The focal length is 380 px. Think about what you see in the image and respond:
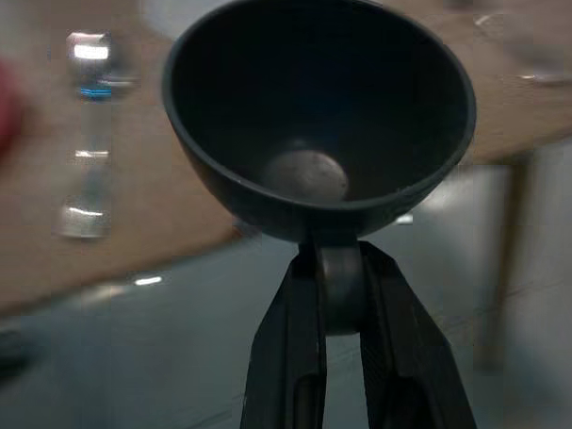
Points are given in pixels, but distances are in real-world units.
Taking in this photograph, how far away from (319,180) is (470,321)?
2.792 feet

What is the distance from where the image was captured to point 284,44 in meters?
0.14

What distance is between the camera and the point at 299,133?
0.16m

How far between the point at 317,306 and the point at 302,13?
103mm

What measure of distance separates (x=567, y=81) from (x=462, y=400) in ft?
0.82

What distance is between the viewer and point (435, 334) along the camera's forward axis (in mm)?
74

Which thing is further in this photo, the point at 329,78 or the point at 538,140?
the point at 538,140

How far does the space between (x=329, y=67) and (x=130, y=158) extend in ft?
0.51

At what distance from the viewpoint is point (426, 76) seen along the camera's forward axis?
121 millimetres

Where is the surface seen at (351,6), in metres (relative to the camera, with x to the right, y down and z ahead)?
(0.022, -0.071, 0.126)

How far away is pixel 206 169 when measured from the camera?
0.09 metres

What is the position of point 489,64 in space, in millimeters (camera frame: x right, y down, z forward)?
(140, -103, 255)

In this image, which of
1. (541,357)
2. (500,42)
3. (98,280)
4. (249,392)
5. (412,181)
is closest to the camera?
(249,392)

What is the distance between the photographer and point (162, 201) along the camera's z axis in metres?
0.22

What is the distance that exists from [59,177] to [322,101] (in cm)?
18.4

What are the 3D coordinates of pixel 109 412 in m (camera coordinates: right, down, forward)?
(-0.387, 0.434, 0.841)

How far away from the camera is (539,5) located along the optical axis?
0.30 metres

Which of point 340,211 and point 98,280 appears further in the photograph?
point 98,280

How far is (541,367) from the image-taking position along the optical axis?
792 millimetres

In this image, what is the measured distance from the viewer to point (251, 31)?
127mm

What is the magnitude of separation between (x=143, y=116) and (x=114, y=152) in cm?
3.9

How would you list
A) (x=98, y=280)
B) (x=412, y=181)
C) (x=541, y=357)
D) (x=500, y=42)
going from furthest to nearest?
(x=541, y=357), (x=500, y=42), (x=98, y=280), (x=412, y=181)

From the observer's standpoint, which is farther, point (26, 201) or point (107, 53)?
point (107, 53)
